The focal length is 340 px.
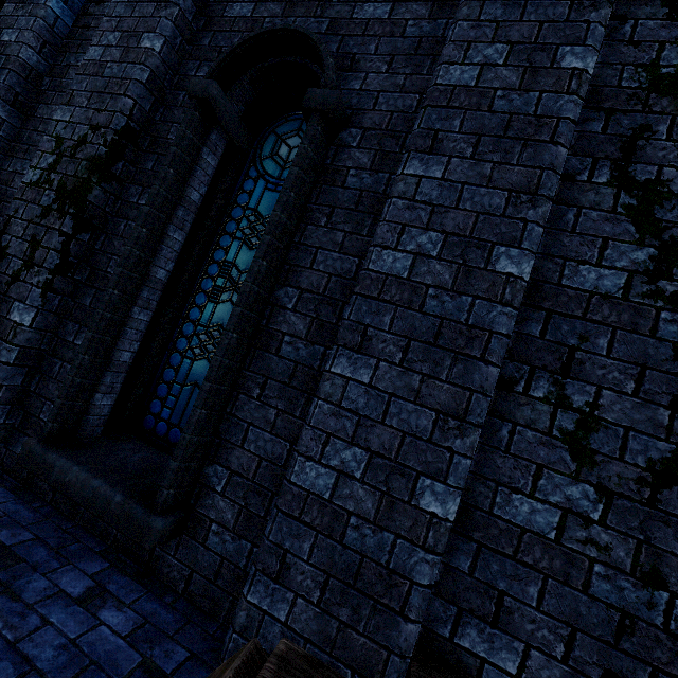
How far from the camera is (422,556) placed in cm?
190

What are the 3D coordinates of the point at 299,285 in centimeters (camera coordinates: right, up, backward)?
(-32, 44, -276)

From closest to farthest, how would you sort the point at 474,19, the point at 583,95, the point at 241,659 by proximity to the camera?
the point at 241,659, the point at 583,95, the point at 474,19

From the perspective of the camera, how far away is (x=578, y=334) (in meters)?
2.18

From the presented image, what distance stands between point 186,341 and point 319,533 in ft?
7.59

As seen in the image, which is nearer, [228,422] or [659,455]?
[659,455]

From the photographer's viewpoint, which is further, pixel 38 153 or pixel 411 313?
pixel 38 153

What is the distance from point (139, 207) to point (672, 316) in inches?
173

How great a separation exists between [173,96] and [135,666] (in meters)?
4.75

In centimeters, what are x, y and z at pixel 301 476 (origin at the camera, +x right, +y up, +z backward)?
(-24, -87, -216)

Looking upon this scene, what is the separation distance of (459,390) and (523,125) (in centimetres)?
181

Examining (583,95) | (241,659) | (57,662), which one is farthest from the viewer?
(583,95)

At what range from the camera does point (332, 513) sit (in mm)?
2064

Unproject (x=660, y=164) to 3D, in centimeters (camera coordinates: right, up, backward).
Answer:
(214, 116, -226)

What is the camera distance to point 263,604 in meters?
2.06

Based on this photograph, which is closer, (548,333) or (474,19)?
(548,333)

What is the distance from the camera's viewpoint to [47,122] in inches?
160

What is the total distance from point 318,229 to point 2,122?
4363mm

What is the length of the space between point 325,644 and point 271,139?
436 centimetres

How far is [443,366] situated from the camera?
6.80 feet

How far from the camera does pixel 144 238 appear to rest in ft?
9.89

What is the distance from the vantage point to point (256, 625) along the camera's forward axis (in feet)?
6.71

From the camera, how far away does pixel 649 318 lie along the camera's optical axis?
2.10 m
